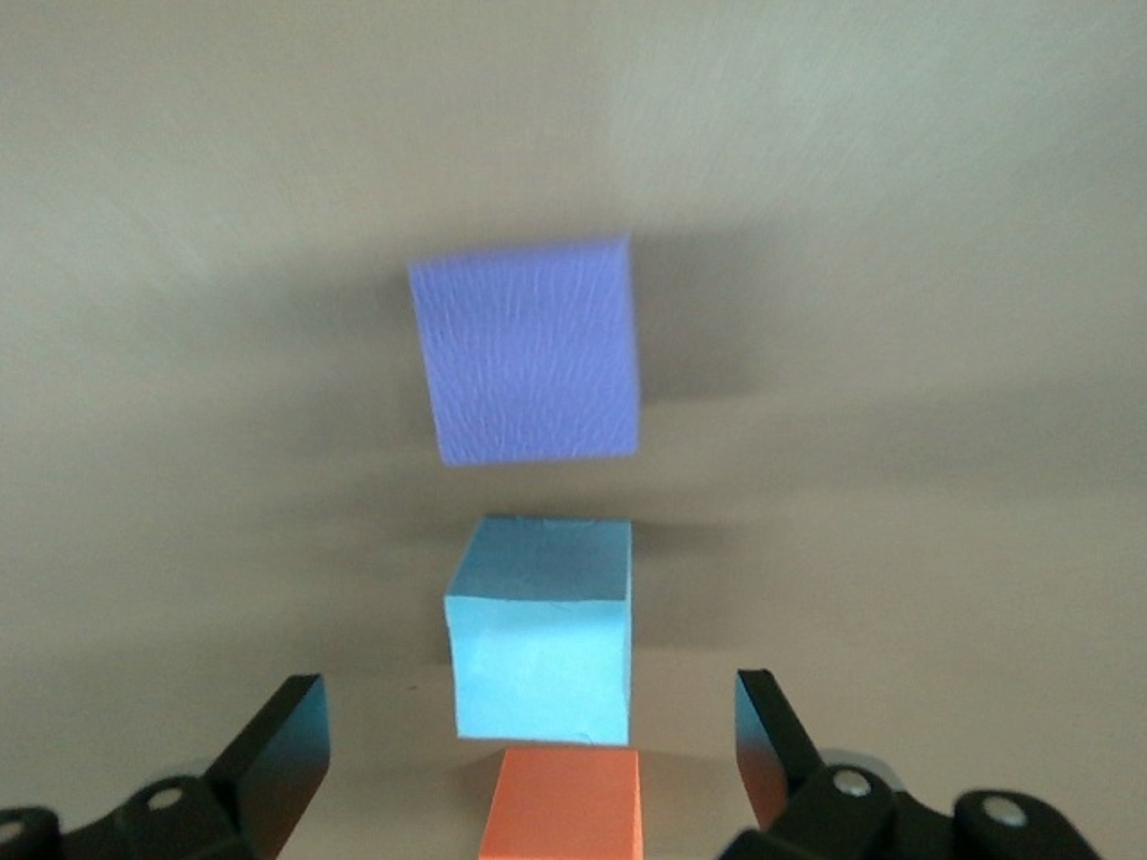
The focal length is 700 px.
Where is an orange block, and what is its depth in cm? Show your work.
Pixel: (567, 801)
Edges: (493, 802), (638, 802)
Apparent size = 638 − 493 = 145 px
Actual size ≈ 6.3 cm
Distance from the camera = focal length × actual size ÷ apparent size = 700 × 6.3 ÷ 145 = 30.4 cm
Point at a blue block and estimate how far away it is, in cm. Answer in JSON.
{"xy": [540, 599], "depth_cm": 22.8}
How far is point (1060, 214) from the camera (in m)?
0.226
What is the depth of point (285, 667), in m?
0.322
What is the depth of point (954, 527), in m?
0.268
